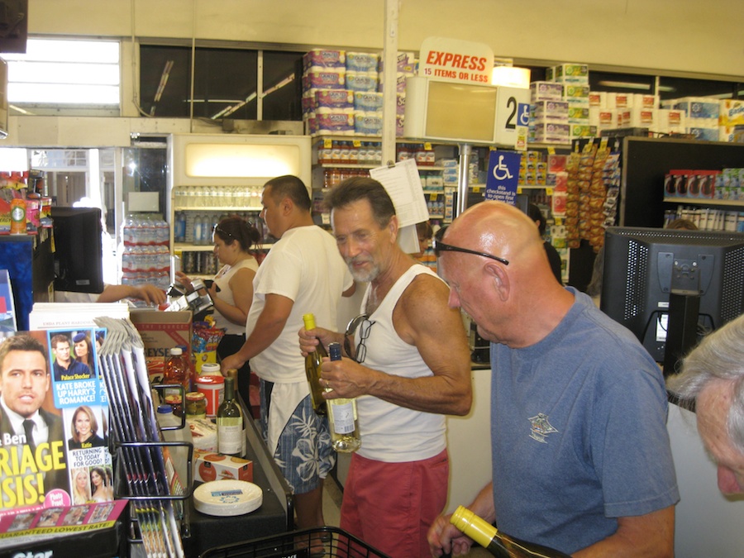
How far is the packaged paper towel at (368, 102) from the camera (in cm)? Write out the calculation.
Endpoints: (353, 101), (382, 101)
Actual size: about 31.2 cm
Size in pixels = 382 - 353 = 29 px
Focal length: about 710 px
Distance from the camera = focal length * actual size / size in pixels = 710 * 31.2 / 29 = 763.9 cm
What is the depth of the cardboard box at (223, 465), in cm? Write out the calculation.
Endpoints: (194, 467), (252, 467)
Actual size: about 17.6 cm
Size in pixels = 252 - 194 = 58 px
Distance from the camera = focal length * actual size / size in pixels = 710 * 17.6 / 58 = 215.4 cm
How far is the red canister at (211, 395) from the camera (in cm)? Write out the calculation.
Endpoints: (210, 374), (208, 417)
Actual size: about 15.8 cm
Size in pixels = sqrt((210 - 208)^2 + (417 - 374)^2) = 43 px
Distance from the camera = focal length * actual size / size in pixels = 710 * 15.8 / 43 = 260.9 cm
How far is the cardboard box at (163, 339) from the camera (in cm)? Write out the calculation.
Endpoints: (153, 309), (153, 383)
Actual size: about 32.6 cm
Size in pixels = 383 - 309 = 74 px
Distance from the camera = focal length * actual size / size in pixels = 710 * 32.6 / 74 = 312.8 cm
